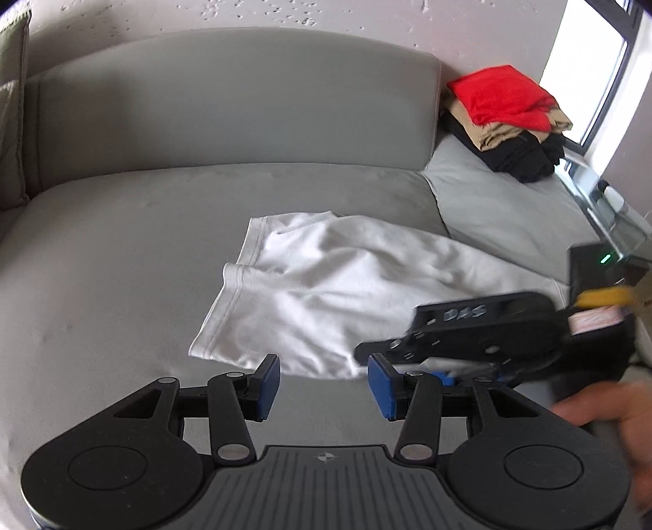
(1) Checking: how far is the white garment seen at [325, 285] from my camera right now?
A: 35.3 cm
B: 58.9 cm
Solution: A: 35.3 cm
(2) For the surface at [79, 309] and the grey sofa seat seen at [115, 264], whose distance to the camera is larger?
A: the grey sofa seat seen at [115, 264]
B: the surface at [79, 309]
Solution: A: the grey sofa seat seen at [115, 264]
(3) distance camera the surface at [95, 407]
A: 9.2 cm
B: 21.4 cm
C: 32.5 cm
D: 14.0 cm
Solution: B: 21.4 cm
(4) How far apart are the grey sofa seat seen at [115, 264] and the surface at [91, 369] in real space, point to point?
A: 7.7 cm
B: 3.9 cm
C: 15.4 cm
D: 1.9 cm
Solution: C: 15.4 cm
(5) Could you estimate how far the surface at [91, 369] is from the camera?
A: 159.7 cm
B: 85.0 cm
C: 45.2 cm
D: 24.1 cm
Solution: D: 24.1 cm
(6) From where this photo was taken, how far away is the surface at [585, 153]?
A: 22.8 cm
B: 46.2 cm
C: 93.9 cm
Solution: C: 93.9 cm
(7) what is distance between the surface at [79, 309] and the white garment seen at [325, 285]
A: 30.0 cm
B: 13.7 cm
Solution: A: 30.0 cm
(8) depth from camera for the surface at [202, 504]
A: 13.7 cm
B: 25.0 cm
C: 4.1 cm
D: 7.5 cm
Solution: C: 4.1 cm
